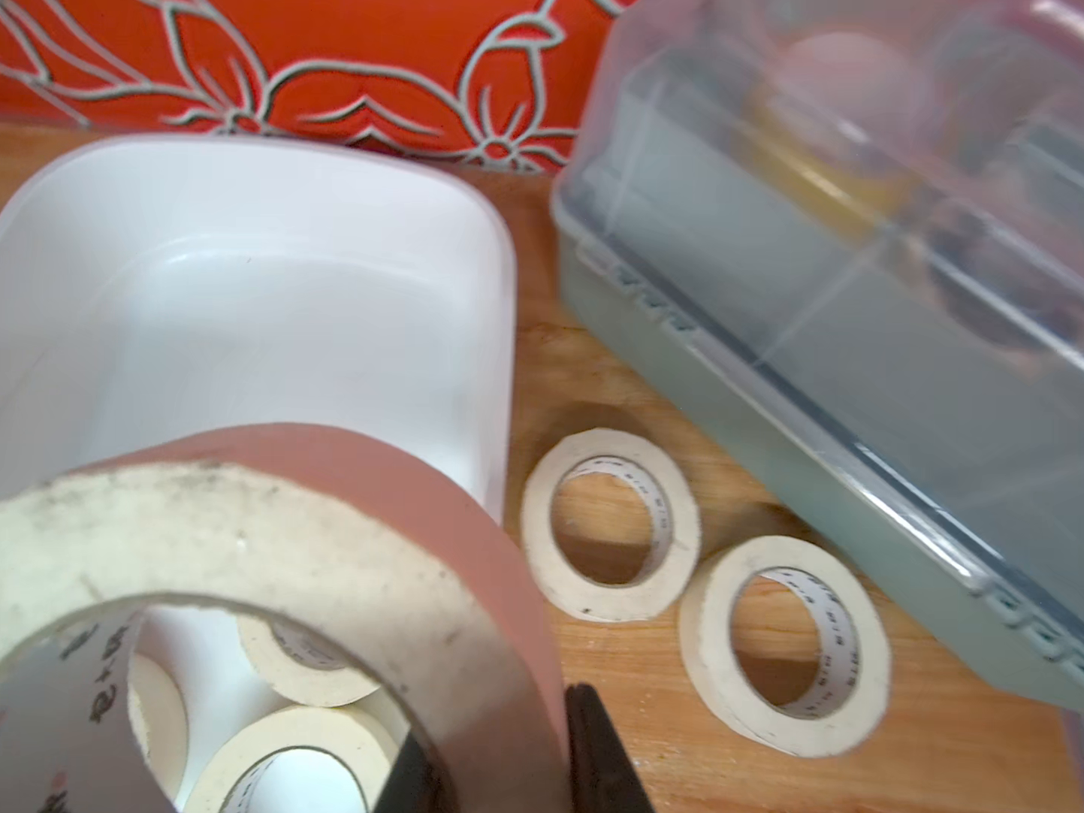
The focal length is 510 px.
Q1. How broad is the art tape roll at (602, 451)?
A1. around 11.7 cm

